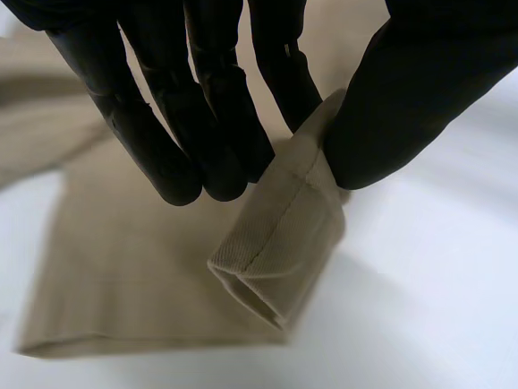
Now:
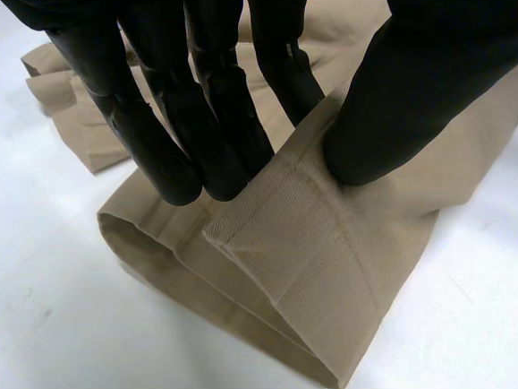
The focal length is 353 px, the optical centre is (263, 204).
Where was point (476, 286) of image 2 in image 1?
[425, 238]
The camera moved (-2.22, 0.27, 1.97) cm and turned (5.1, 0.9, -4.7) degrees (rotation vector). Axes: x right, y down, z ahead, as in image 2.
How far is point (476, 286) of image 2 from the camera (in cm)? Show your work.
In image 1: (425, 238)
Lens distortion: small
With the camera's turn undone = (425, 238) rotated by (-5.1, -0.9, 4.7) degrees = (416, 283)
Parallax in x = 416 - 476 = -60 px
Pixels from centre = 416 - 263 = 153 px
Depth = (focal length × move right - pixels from centre × move ahead) / parallax = (353 × (-2.22) - 153 × 1.97) / (-60) = (-783.66 - 301.41) / (-60) = -1085.07 / (-60) = 18.1 cm
